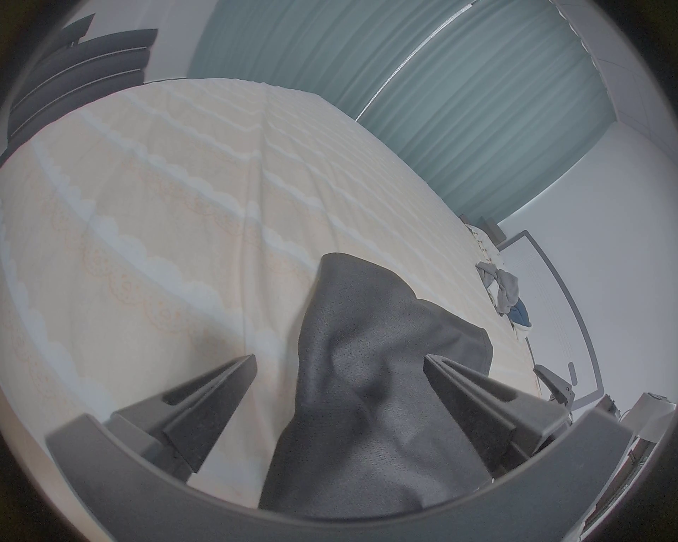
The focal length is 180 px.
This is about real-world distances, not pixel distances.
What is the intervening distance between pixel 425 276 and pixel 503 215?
6.589 feet

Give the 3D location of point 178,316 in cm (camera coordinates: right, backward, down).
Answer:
(-8.4, -7.6, 2.4)

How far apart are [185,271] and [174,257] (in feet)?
0.04

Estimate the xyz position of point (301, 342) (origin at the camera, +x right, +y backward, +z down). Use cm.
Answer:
(-2.1, -10.1, 4.1)

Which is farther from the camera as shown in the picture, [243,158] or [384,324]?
[243,158]

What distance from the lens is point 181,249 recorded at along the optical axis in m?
0.09

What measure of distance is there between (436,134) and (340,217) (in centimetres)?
151.1

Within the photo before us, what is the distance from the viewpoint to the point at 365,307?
139 mm

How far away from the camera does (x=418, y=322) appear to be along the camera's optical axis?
165mm

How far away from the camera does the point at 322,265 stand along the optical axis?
14.7 centimetres

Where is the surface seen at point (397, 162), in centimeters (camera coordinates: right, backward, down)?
(30.0, -82.2, -55.4)

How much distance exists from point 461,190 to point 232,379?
1907 mm

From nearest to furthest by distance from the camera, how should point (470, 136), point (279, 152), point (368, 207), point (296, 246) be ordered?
point (296, 246) → point (279, 152) → point (368, 207) → point (470, 136)

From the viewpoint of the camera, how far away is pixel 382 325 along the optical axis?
140mm

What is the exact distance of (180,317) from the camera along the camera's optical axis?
0.08 meters

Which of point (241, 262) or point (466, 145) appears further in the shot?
point (466, 145)

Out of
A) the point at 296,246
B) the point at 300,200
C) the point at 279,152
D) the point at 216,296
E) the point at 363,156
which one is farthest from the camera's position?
the point at 363,156

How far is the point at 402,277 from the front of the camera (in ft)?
0.76

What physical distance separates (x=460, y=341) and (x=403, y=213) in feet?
0.90

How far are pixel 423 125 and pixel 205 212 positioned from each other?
5.234 feet

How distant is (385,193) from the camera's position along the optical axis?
1.231 feet

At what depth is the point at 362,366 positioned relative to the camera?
11.2cm

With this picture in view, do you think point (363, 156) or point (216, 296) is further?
point (363, 156)
